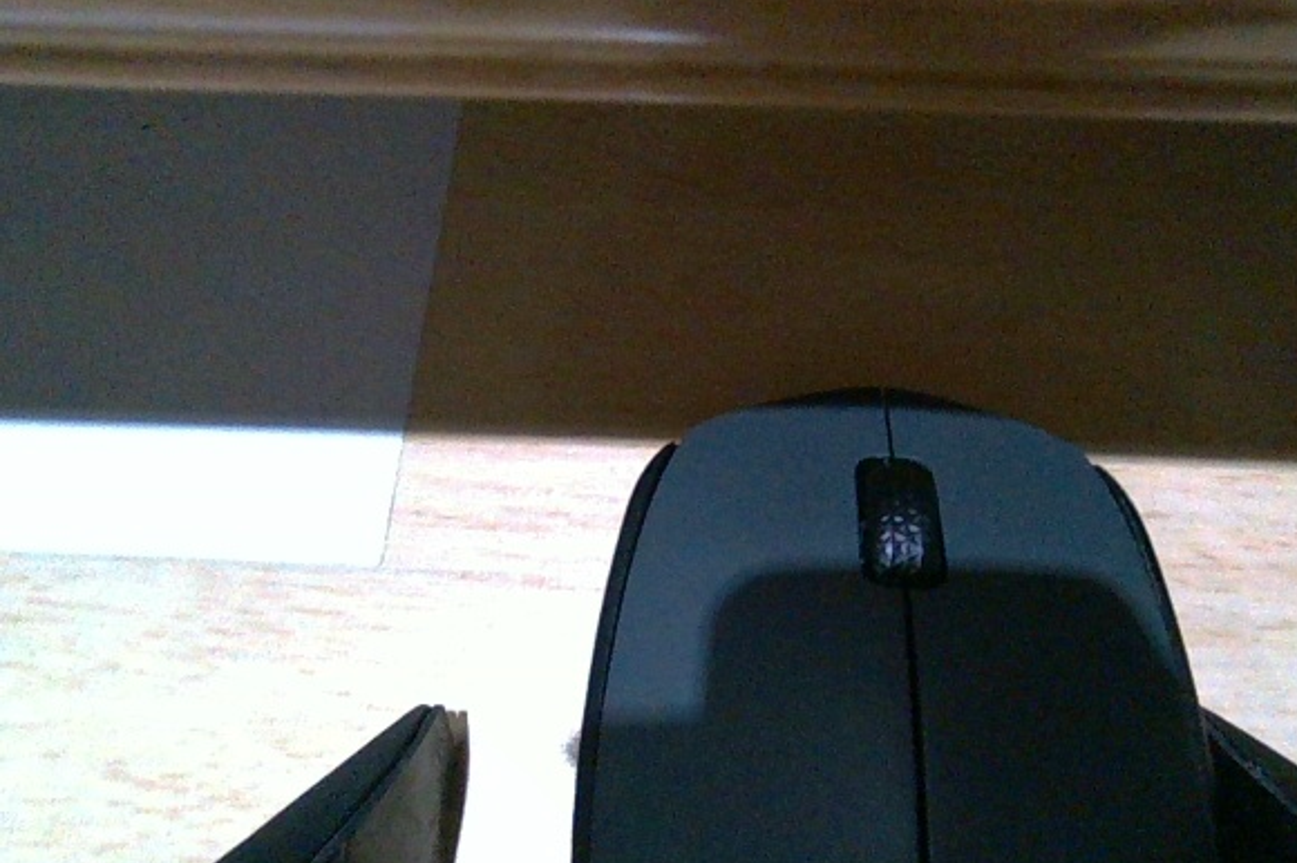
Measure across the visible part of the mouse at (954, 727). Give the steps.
True size ≈ 5.7 cm
Edge pixels: (584, 727), (1204, 727)
Apparent size = 1204 - 584 = 620 px
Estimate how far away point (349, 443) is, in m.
0.116
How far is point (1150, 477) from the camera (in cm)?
11.3
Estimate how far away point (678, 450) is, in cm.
9.8
